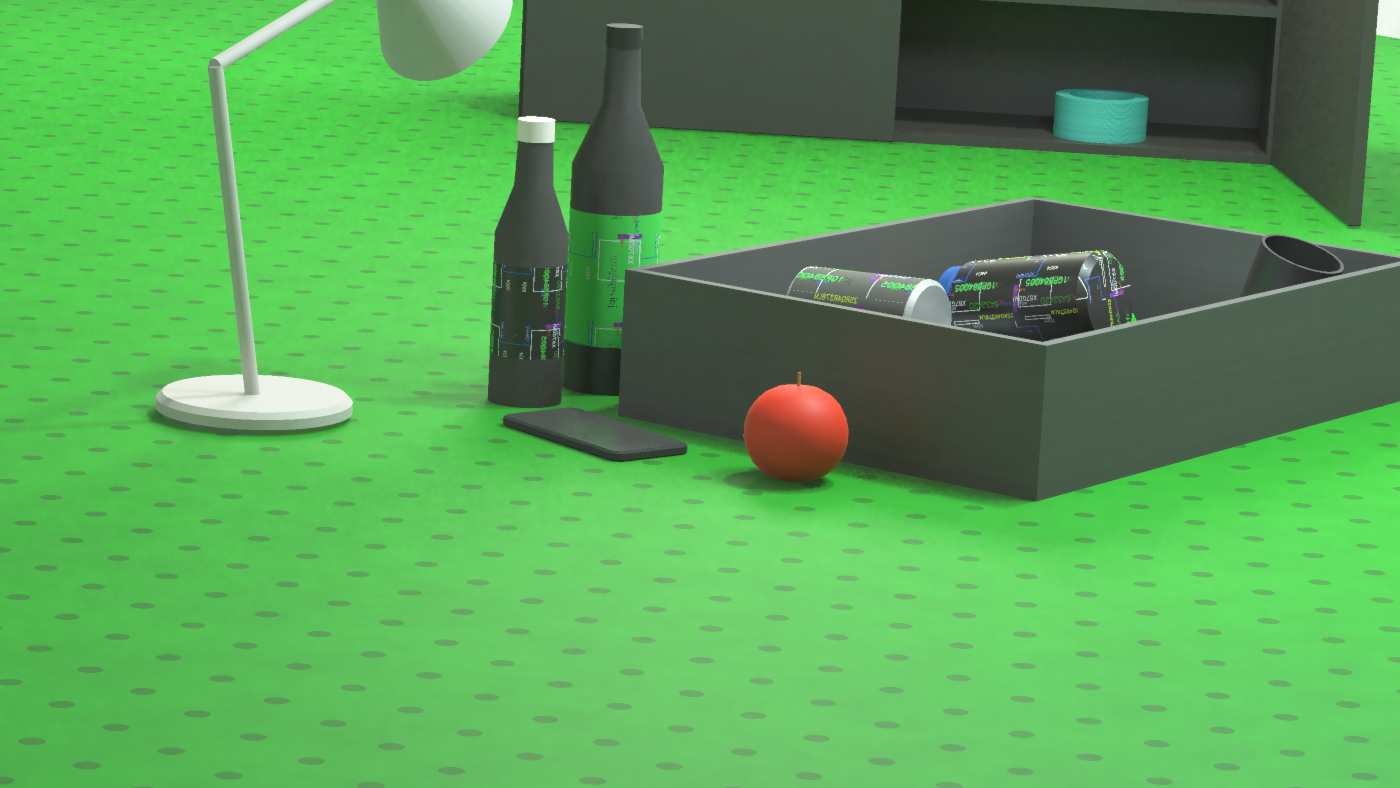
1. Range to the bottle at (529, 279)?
Maybe 12.1 feet.
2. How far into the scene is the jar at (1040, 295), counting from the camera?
Roughly 11.9 feet.
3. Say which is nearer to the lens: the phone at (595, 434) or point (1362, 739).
Point (1362, 739), by the look of it.
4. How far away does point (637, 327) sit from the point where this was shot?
I'd say 12.0 feet.
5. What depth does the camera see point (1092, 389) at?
Close to 11.5 feet.
